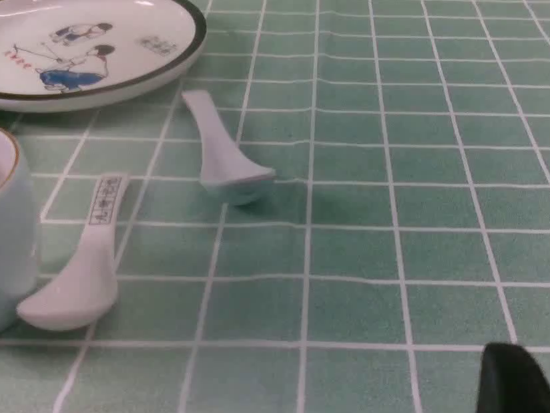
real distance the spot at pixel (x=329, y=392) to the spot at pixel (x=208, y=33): 351 millimetres
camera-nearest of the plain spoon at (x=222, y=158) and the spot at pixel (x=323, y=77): the plain spoon at (x=222, y=158)
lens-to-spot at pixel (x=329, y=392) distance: 251 millimetres
